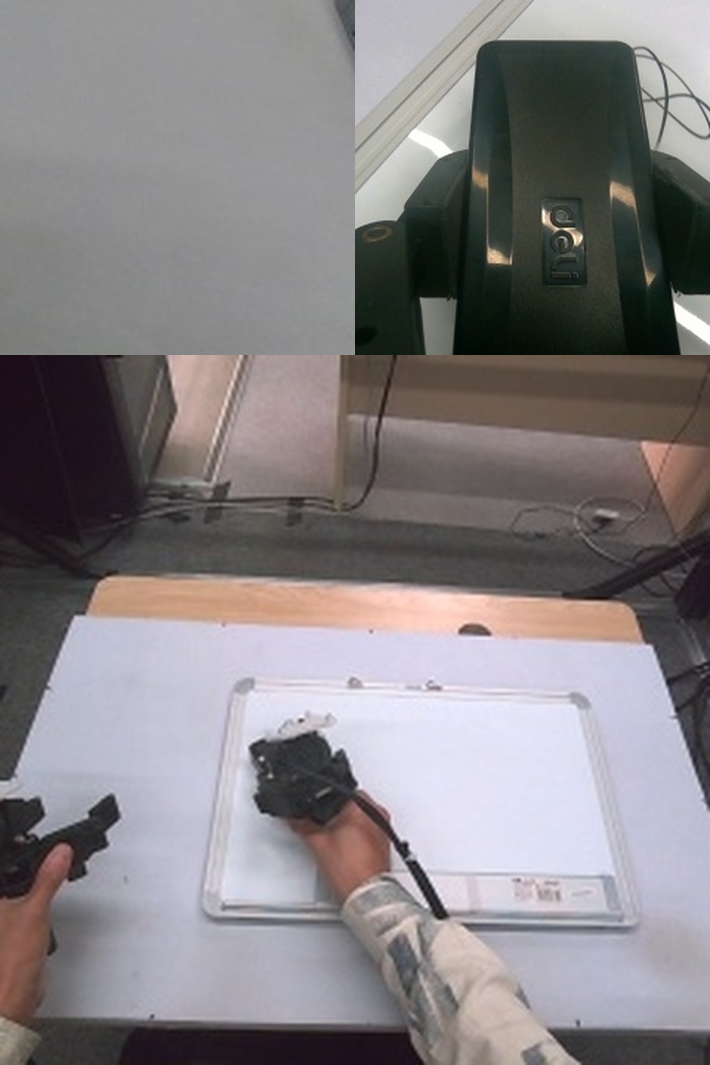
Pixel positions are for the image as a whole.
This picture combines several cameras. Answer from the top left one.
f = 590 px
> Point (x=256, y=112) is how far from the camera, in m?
0.230 metres
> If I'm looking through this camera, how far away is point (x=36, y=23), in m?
0.220 metres
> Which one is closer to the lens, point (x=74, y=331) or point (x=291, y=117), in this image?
point (x=74, y=331)
